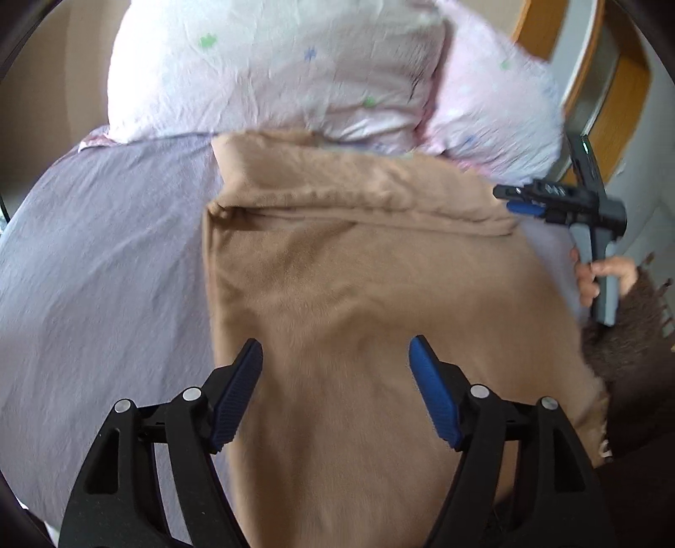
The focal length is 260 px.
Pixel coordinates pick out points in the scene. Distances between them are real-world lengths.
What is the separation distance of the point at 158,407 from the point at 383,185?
0.992 ft

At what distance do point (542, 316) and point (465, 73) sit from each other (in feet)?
1.440

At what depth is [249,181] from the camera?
0.213 meters

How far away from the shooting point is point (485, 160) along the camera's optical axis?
1.528 ft

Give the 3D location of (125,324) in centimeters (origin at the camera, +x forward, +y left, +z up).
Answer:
(12.1, 13.1, -3.1)

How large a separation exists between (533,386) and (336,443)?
18.0cm

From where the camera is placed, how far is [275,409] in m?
0.116

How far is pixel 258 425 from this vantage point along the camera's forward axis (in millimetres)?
107

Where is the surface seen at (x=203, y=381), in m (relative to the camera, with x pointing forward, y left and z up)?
(0.119, 0.071, -0.057)

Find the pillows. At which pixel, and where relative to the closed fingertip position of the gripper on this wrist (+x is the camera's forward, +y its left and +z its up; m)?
[274,71], offset (0.115, 0.077, 0.291)

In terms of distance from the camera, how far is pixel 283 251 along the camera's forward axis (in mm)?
190

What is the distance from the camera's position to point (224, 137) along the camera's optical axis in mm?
277

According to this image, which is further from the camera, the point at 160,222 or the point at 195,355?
the point at 160,222

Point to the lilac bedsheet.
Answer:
(106,273)

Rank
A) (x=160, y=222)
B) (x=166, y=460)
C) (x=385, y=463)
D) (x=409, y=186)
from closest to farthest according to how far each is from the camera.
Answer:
1. (x=166, y=460)
2. (x=385, y=463)
3. (x=160, y=222)
4. (x=409, y=186)

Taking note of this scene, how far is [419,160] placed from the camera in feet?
1.299

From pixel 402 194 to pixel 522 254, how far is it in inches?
7.80

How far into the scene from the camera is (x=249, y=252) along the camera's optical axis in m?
0.179

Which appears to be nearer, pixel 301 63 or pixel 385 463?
pixel 385 463
